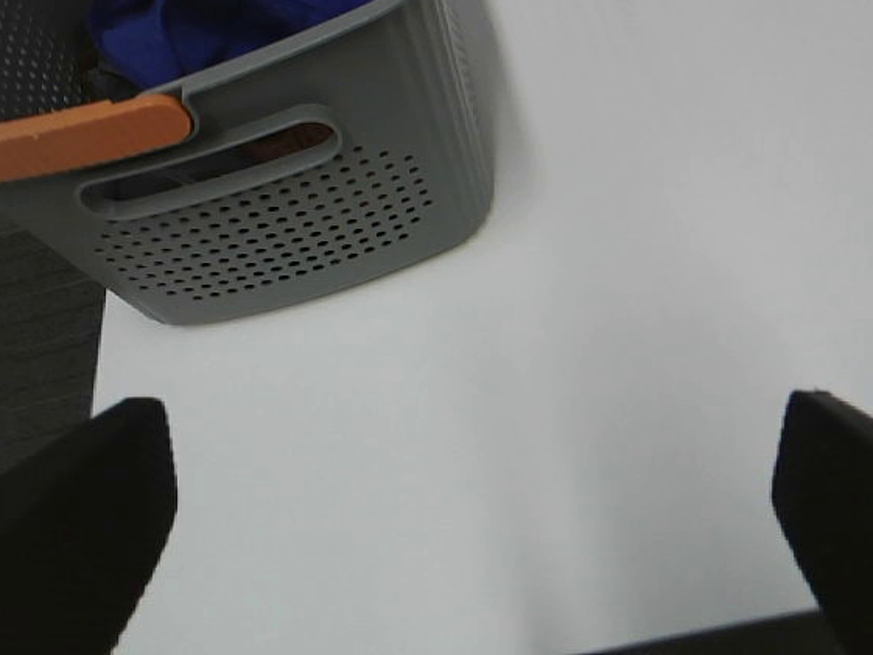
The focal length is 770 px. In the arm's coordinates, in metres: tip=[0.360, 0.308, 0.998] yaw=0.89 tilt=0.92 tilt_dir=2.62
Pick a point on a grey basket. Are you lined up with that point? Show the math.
Grey basket: pixel (291, 220)
Where the gripper would land, going straight down: (580, 622)
Gap right in the image ~ -0.129 m
Gap up in the image ~ 0.179 m
Image right, in the arm's axes = (cos(yaw), sin(yaw)) = (cos(0.89), sin(0.89)) = (0.629, 0.777)
Image up, in the arm's axes = (-sin(yaw), cos(yaw)) = (-0.777, 0.629)
Move = gap right * image right + gap up * image up = -0.129 * (0.629, 0.777) + 0.179 * (-0.777, 0.629) = (-0.220, 0.012) m
Goal = tip + move = (0.360, 0.308) + (-0.220, 0.012) = (0.140, 0.320) m
Length of the move = sqrt((-0.220)**2 + 0.012**2) = 0.220 m
Lined up (within 0.02 m)? 0.220 >= 0.02, so no
